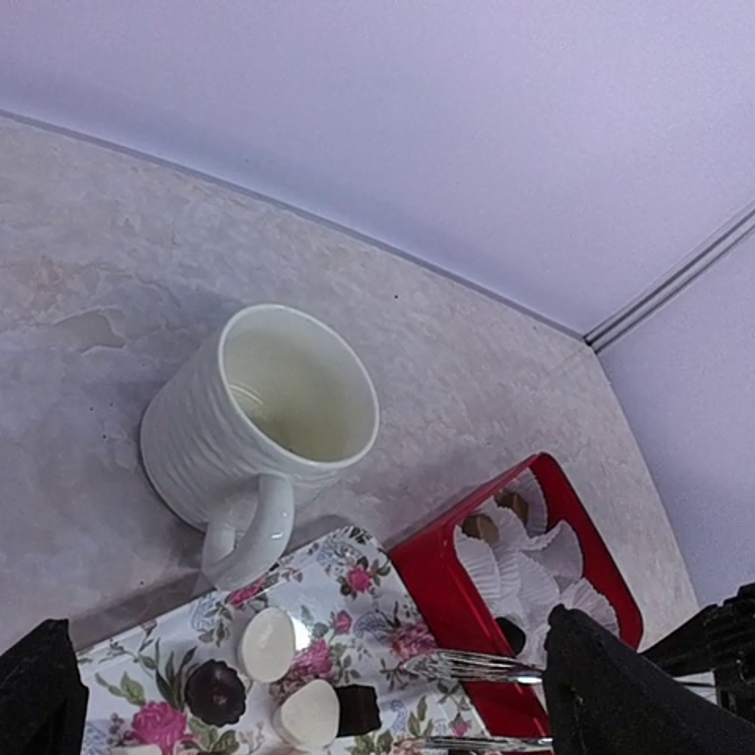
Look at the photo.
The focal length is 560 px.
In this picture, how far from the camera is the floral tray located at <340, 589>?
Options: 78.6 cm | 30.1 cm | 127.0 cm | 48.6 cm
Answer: 30.1 cm
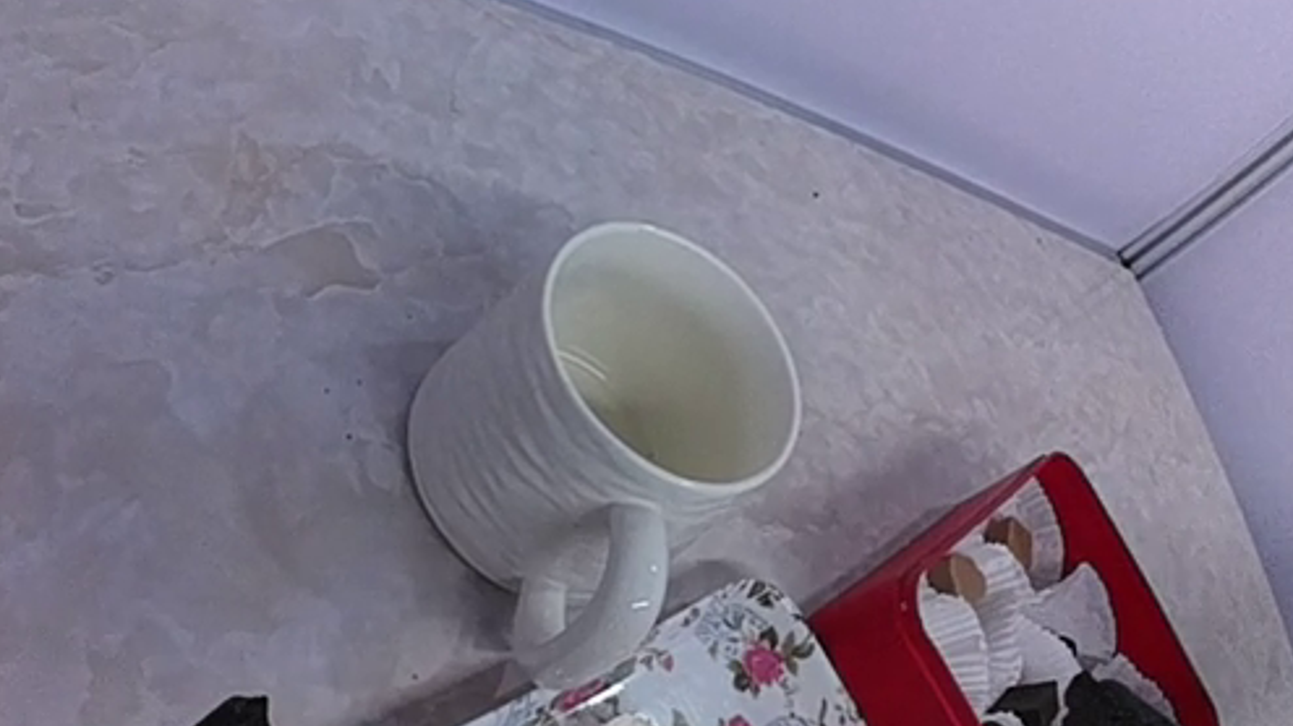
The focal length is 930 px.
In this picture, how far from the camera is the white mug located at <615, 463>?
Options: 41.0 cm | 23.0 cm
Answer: 23.0 cm
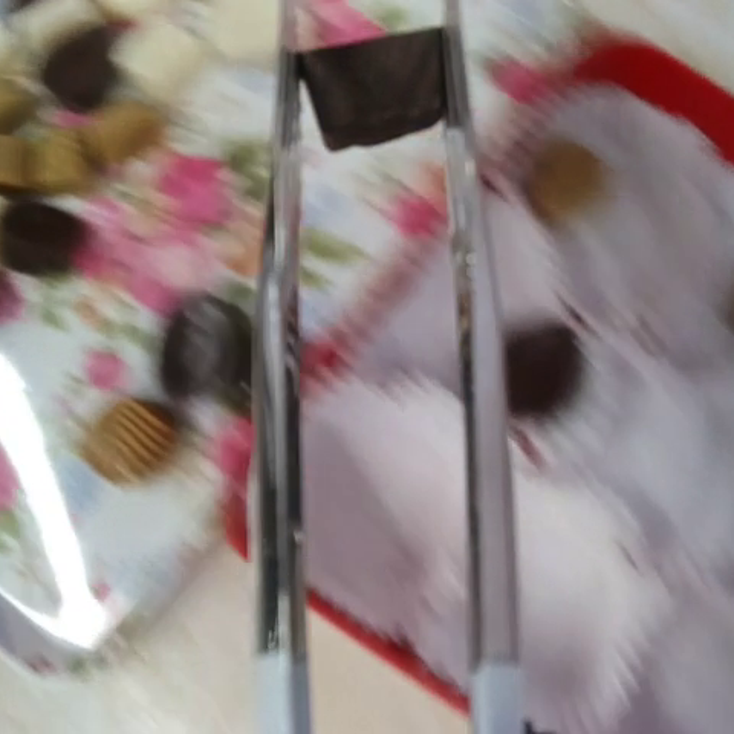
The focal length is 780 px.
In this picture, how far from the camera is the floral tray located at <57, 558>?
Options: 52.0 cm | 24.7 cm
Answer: 24.7 cm
